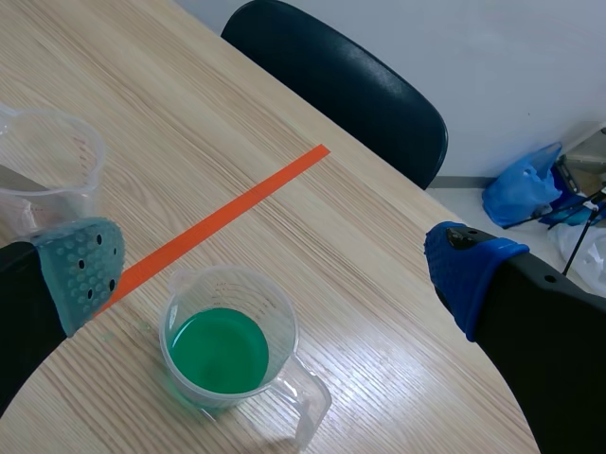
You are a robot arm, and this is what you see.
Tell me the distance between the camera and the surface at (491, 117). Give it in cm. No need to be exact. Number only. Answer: 144
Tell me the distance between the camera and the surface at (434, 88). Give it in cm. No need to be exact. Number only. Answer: 124
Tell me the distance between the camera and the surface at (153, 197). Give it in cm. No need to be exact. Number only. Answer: 39
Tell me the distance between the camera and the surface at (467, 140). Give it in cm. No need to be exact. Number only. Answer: 152
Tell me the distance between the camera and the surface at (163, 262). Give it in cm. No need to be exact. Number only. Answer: 35
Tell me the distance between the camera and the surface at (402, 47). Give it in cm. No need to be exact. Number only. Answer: 108
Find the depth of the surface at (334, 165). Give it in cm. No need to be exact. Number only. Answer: 52
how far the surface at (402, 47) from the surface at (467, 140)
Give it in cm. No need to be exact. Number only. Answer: 61
